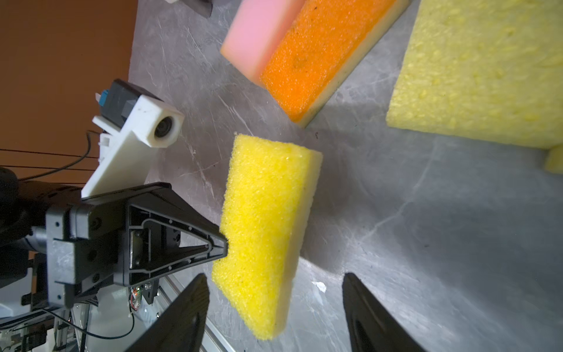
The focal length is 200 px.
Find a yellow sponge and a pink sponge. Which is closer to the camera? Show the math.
Yellow sponge: pixel (274, 170), depth: about 12.9 cm
Pink sponge: pixel (262, 20), depth: about 19.2 cm
Compare the depths: 12.9 < 19.2
Closer: yellow sponge
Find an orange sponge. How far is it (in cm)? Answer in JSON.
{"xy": [335, 31], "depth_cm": 15.4}
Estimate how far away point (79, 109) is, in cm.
53.1
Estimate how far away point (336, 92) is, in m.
0.173
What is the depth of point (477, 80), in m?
0.108
